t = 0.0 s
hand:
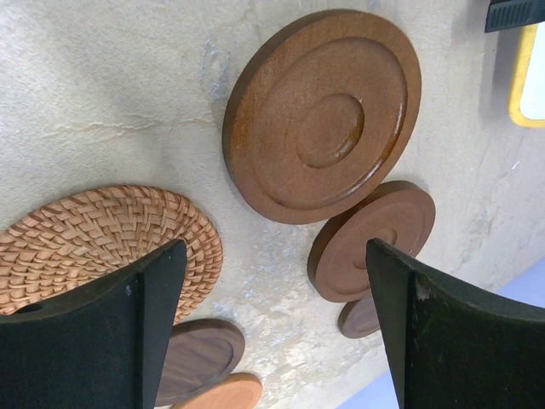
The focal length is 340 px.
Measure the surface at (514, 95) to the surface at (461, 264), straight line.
Roughly 23.3 cm.
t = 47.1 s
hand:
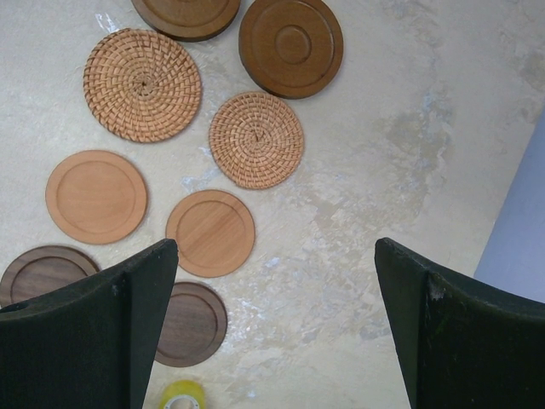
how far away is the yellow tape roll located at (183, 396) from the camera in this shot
Roughly 33.6 cm.
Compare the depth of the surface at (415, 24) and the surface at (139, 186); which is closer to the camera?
The surface at (139, 186).
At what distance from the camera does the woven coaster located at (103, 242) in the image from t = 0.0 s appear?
Roughly 15.2 cm.
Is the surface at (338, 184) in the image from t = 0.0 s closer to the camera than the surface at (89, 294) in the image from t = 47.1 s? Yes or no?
No.
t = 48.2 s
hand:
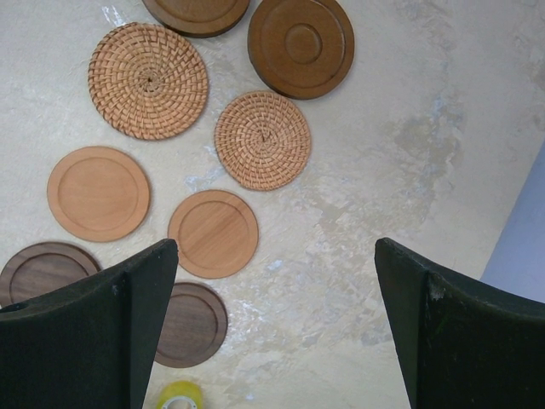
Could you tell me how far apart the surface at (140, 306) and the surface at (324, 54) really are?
Roughly 31.3 cm.
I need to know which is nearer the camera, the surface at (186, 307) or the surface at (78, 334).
The surface at (78, 334).
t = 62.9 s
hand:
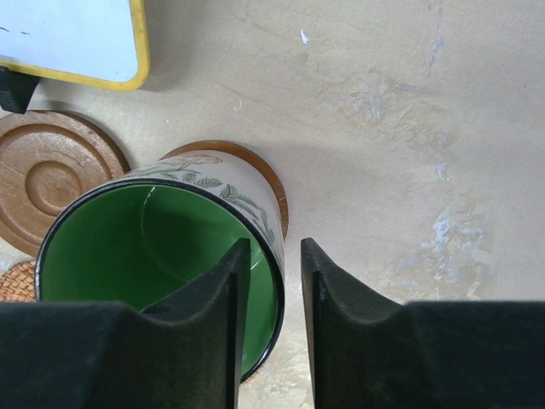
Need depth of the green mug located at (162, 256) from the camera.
Roughly 22.0 cm.
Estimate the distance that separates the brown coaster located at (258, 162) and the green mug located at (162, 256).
Roughly 9.0 cm.
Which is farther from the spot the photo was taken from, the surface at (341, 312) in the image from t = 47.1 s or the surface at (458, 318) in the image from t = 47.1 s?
The surface at (341, 312) in the image from t = 47.1 s.
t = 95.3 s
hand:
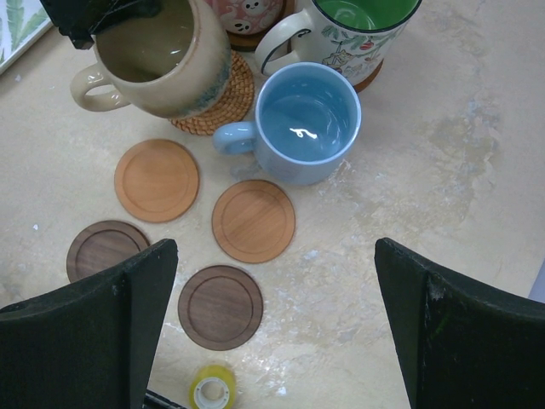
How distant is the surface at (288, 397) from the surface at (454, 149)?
Roughly 33.6 cm.
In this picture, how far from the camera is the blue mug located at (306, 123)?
Roughly 36.7 cm.
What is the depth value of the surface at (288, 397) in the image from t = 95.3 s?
Roughly 35.9 cm.
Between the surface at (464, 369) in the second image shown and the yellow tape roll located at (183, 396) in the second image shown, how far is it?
Roughly 33.0 cm.
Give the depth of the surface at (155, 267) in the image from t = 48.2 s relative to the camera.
Roughly 12.3 cm.
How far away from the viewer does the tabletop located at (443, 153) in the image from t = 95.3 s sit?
Roughly 38.5 cm.
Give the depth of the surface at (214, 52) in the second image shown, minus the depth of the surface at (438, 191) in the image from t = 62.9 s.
8.7 cm.
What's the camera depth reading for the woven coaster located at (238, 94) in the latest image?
Roughly 37.0 cm.
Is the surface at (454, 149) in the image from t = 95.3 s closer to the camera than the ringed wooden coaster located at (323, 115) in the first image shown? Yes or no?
No.
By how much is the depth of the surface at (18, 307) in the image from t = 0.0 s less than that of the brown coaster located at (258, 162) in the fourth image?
8.3 cm.
